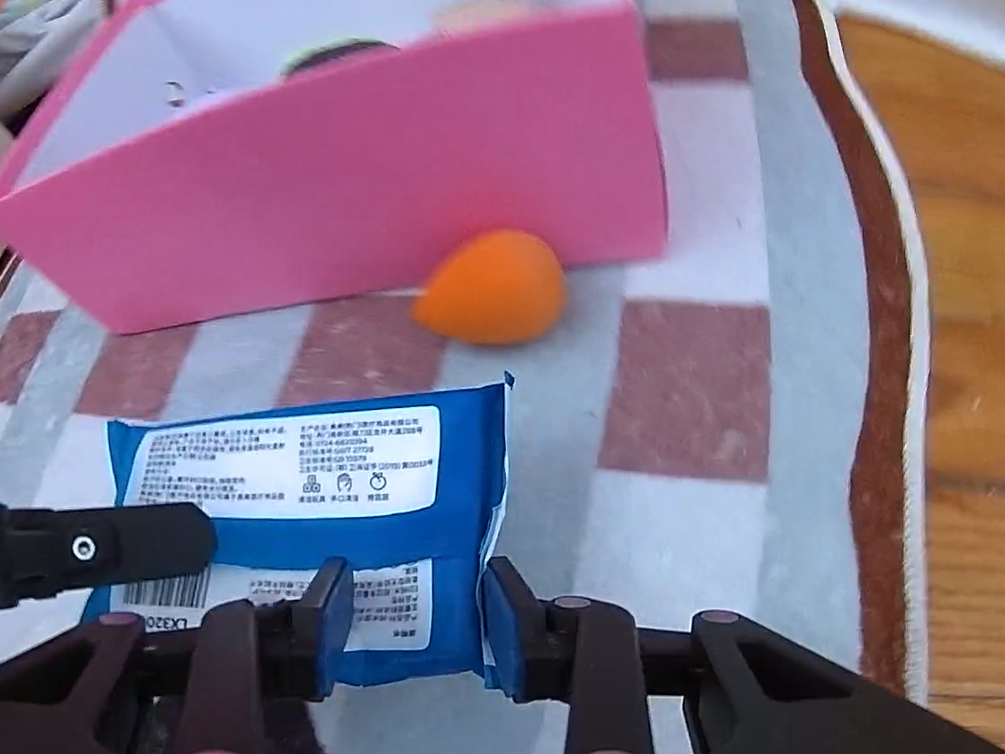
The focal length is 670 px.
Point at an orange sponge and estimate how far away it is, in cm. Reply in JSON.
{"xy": [499, 291], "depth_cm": 22.6}
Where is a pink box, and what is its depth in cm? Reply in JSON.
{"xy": [339, 177], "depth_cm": 21.5}
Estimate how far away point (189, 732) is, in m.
0.063
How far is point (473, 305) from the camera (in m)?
0.230
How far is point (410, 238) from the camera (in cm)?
24.0
